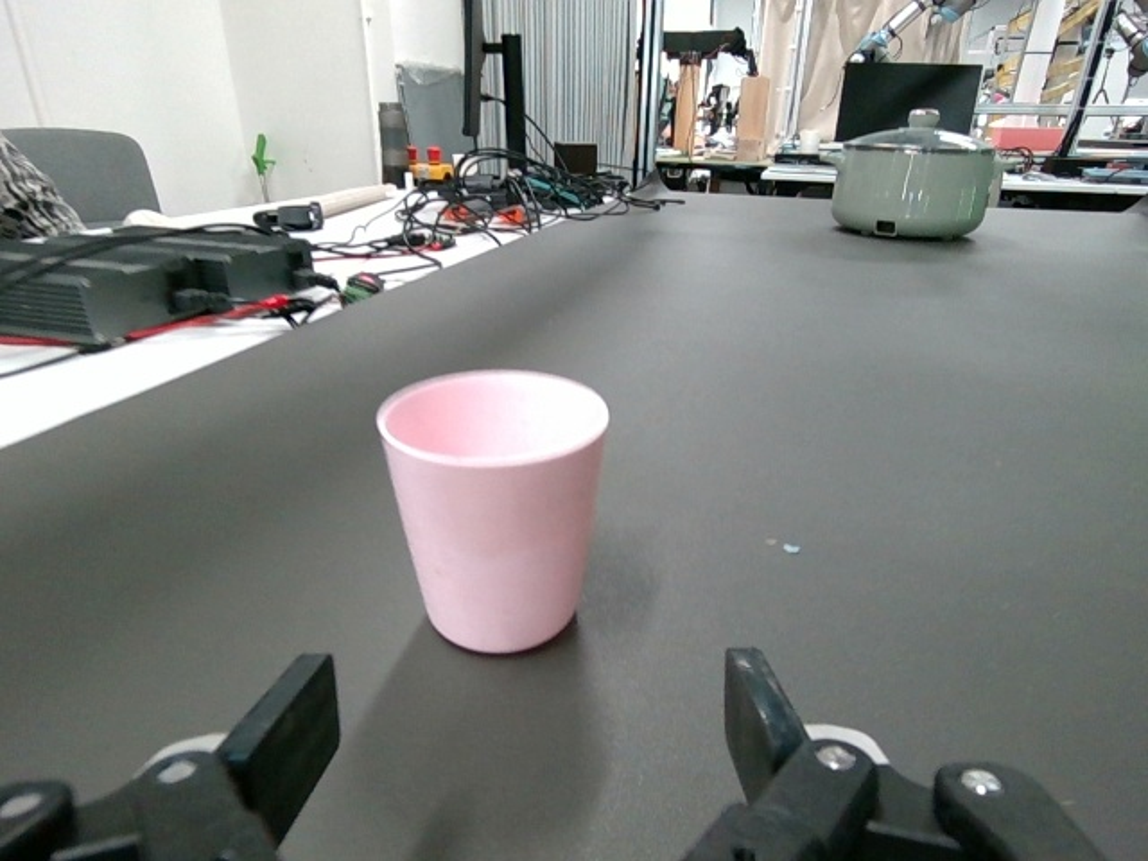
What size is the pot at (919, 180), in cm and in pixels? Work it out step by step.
Real span ≈ 25.0 cm
Edge pixels: (838, 173), (1001, 173)
Span in pixels = 1001 − 838 = 163 px
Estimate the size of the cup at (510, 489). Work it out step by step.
Real span ≈ 10.1 cm
Edge pixels: (481, 372), (548, 638)
Span in pixels = √((548 − 481)² + (638 − 372)²) = 274 px
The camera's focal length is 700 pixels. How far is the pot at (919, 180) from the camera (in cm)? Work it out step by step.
Distance from the camera = focal length × real span ÷ span in pixels = 700 × 25.0 ÷ 163 = 107.4 cm
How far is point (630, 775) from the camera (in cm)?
20.0
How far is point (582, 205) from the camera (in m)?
1.428
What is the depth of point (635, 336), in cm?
60.2
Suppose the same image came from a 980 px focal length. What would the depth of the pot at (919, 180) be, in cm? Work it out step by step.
Distance from the camera = focal length × real span ÷ span in pixels = 980 × 25.0 ÷ 163 = 150.3 cm
